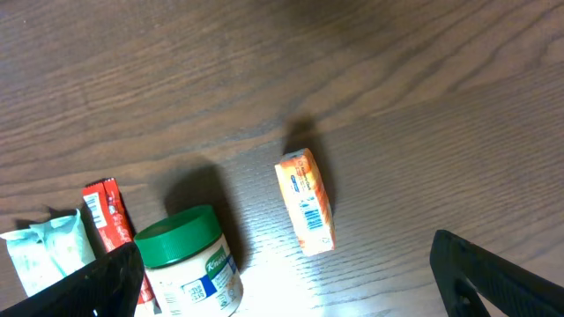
Operator: If someone accidentally deleted half the image and the jar survived, which half went, right or left?
Robot: Right
Operator: A tight bounding box around the jar must grow to also include the slim red stick packet at (100, 193). Which side edge has to be pushed outward, the right or left one?
Robot: Left
Operator: On a centred gripper, which side is a bumper pad against the slim red stick packet at (100, 193) least needed, left or right?
Robot: Right
